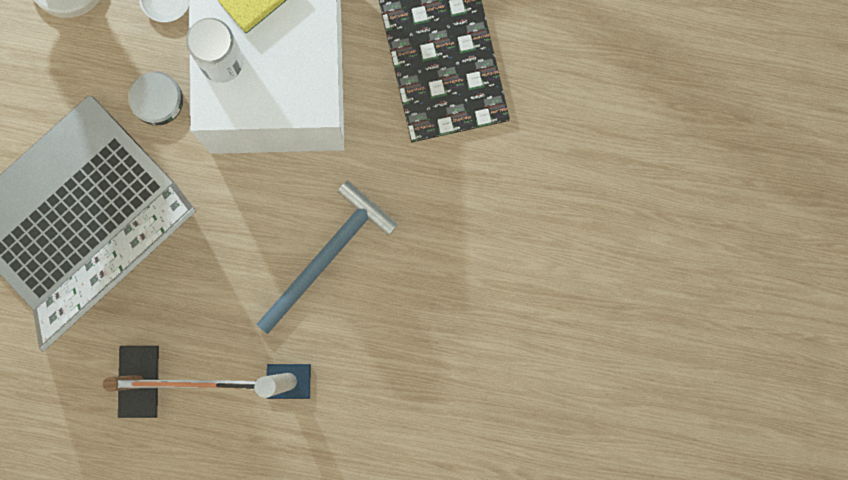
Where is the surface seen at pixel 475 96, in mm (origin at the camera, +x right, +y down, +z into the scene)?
(85, -237, 1978)

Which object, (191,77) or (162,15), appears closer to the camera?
(191,77)

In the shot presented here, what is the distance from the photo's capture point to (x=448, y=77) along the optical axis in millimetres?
1980

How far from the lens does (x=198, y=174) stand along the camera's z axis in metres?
1.969

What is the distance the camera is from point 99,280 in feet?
5.957

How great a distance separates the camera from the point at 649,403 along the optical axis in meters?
1.954

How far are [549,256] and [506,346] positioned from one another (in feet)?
0.538

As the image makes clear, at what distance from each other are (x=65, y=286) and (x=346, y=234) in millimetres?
454

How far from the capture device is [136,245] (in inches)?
71.88

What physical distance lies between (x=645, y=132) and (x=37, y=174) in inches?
39.40

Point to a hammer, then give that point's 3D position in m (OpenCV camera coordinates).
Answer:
(330,251), at (-0.151, 0.019, 1.938)

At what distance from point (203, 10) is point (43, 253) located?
1.592 ft

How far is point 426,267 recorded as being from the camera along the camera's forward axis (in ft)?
6.447

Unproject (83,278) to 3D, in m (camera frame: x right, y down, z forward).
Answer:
(-0.533, 0.060, 1.877)

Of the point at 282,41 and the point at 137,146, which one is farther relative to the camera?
the point at 137,146

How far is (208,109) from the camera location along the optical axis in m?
1.775

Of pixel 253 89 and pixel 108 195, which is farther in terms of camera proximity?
pixel 108 195

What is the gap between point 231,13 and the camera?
1.761 metres
